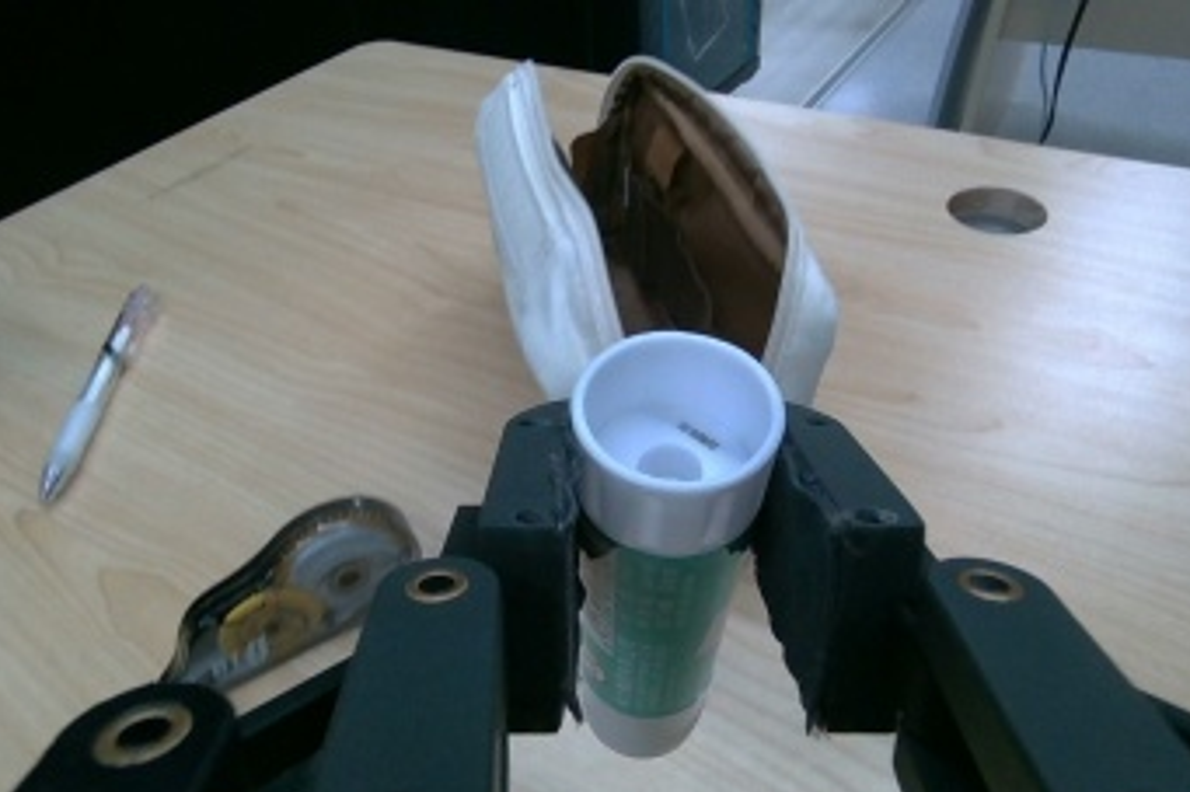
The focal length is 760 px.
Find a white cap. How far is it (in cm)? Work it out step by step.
Location: (675, 399)
Edge pixels: (677, 333), (677, 553)
Apparent size = 553 - 333 = 220 px
Physical size ≈ 2.9 cm
Distance from the camera = focal length * physical size / apparent size = 760 * 2.9 / 220 = 10.0 cm
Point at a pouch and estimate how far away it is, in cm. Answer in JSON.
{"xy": [650, 238], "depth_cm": 33.1}
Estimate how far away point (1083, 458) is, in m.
0.28
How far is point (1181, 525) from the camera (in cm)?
25.6
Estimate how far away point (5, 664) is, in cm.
25.6
